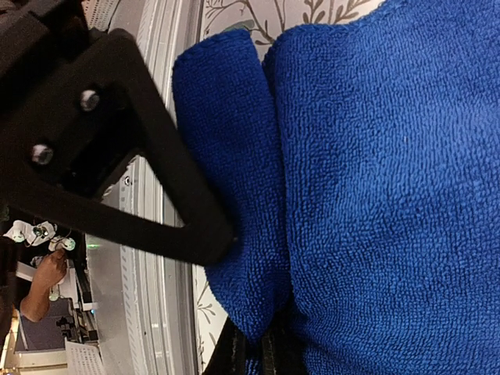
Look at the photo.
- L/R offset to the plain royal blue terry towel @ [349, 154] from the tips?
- 25 mm to the right
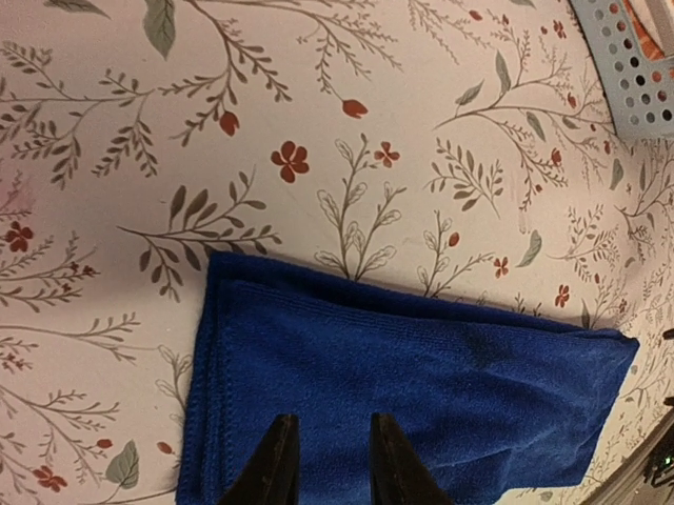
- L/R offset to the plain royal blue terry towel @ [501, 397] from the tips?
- 98 mm to the right
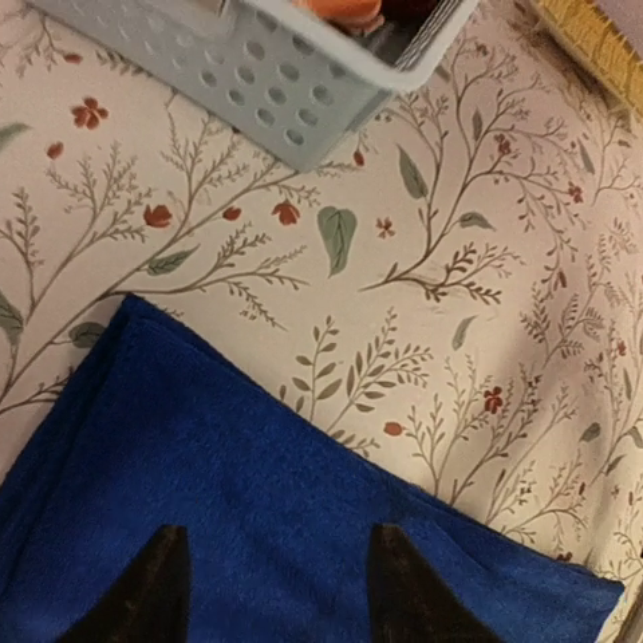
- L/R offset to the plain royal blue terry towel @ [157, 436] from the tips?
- 43 mm to the left
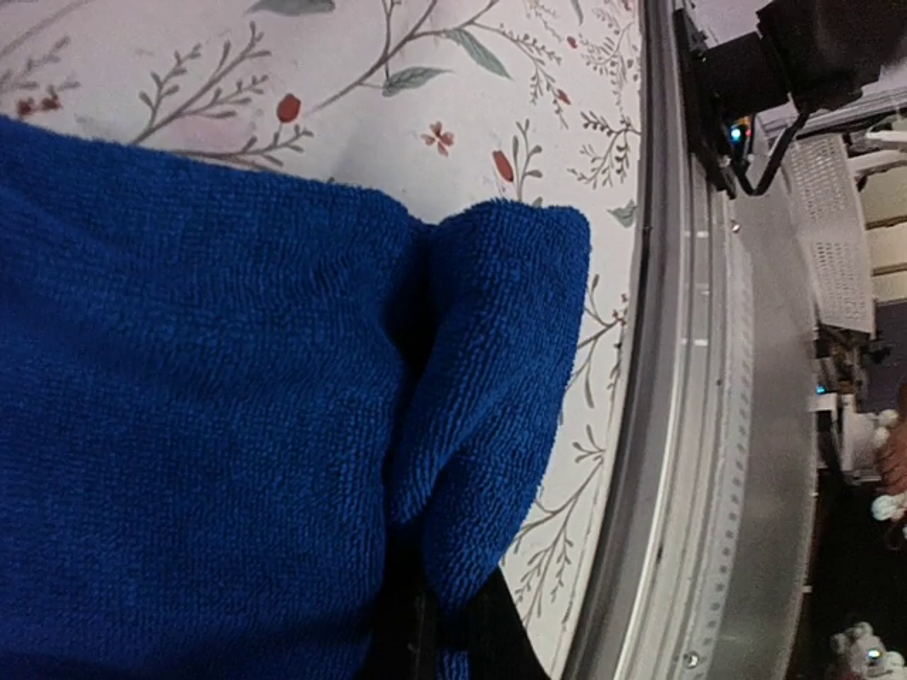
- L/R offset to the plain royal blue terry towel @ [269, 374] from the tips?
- 29 mm to the left
